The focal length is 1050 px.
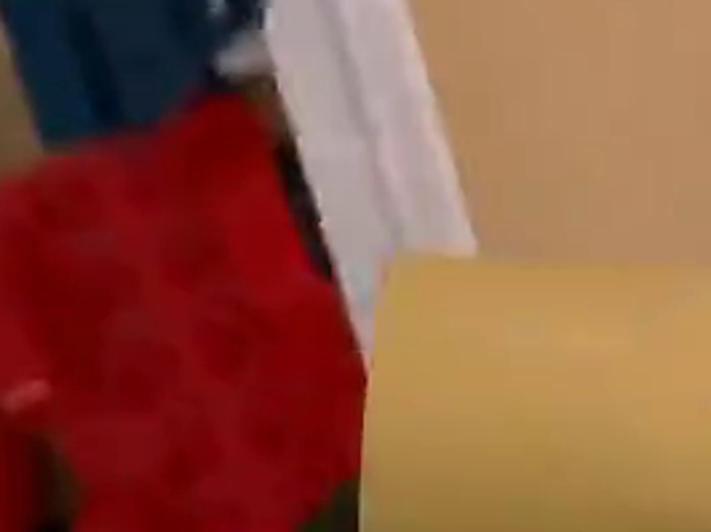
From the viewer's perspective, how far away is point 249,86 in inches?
6.76

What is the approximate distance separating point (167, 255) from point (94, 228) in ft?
0.040

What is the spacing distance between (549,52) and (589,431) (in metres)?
0.123

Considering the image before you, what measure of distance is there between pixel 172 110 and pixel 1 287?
0.144 feet

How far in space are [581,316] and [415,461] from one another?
0.017 m

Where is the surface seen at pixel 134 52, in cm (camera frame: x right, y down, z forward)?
(-3.2, -3.2, 16.0)

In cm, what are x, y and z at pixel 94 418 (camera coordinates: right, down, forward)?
(-4.1, 2.4, 18.4)

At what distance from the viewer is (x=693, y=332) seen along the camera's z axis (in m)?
0.081

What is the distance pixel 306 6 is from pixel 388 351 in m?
0.080

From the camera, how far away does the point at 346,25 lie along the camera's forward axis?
0.501ft

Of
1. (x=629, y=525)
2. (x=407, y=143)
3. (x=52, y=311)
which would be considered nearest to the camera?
(x=629, y=525)

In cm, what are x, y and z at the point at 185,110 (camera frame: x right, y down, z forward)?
(-2.5, -2.4, 16.4)

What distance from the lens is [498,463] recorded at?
7.9 centimetres

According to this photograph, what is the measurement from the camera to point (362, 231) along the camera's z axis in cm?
16.0

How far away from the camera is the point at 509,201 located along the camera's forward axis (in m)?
0.196

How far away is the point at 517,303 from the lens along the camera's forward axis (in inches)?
3.36

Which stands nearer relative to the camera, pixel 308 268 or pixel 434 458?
pixel 434 458

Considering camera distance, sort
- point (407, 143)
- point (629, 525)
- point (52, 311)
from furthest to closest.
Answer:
point (52, 311), point (407, 143), point (629, 525)

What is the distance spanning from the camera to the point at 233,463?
18.3cm

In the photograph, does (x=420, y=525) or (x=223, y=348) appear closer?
(x=420, y=525)

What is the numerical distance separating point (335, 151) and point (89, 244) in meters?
0.045

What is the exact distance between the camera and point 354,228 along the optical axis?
6.29 inches

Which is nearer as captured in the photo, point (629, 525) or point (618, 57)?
point (629, 525)
